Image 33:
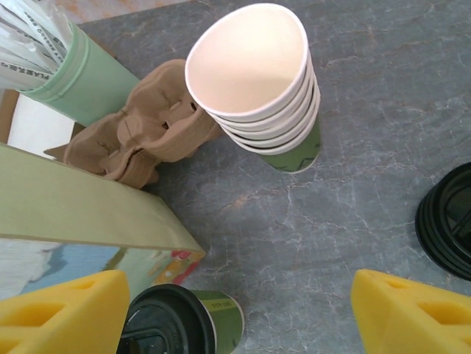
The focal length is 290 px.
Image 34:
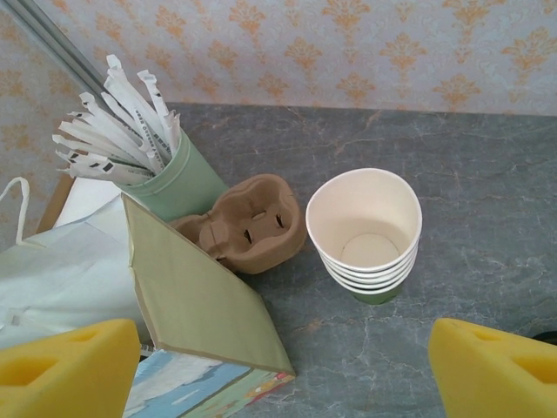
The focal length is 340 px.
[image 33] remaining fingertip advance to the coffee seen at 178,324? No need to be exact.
approx. 7 centimeters
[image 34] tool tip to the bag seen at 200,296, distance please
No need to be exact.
approx. 17 centimeters
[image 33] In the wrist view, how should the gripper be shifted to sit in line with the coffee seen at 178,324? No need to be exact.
left: 4 centimeters; down: 12 centimeters
